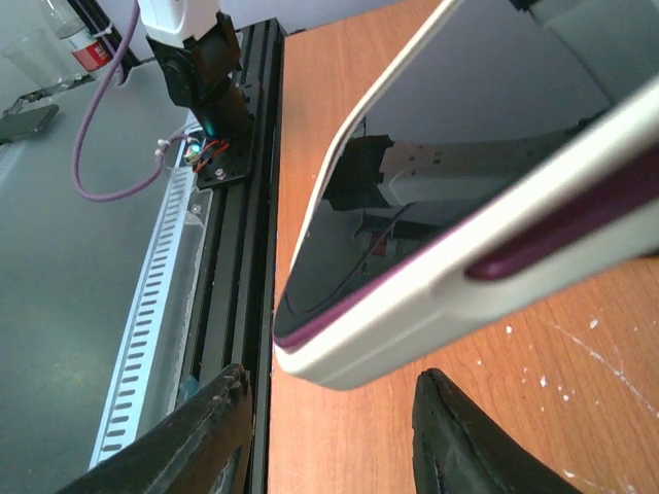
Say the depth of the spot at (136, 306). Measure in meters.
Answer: about 0.408 meters
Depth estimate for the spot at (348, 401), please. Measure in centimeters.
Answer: about 29.6 centimeters
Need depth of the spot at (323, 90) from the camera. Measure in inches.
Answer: about 21.2 inches
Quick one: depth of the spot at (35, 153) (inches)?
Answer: about 26.4 inches
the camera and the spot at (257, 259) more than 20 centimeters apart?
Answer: yes
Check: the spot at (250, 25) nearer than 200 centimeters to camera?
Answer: yes
